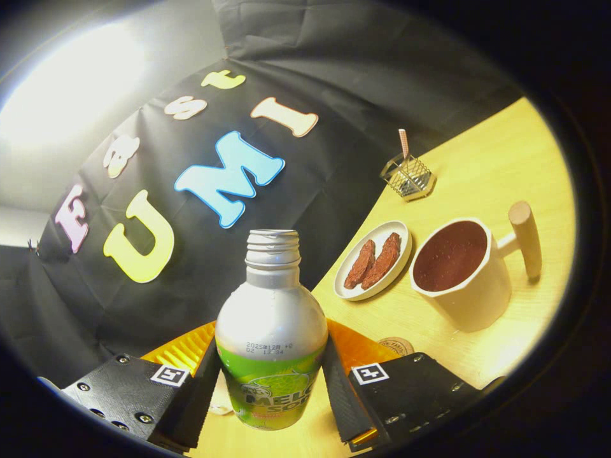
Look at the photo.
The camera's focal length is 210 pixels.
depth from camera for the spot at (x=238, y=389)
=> Approx. 85 millimeters
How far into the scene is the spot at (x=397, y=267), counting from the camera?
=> Approx. 284 millimeters
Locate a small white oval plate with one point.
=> (x=349, y=288)
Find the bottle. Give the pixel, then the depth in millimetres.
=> (x=271, y=331), 83 millimeters
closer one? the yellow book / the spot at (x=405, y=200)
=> Yellow book not visible
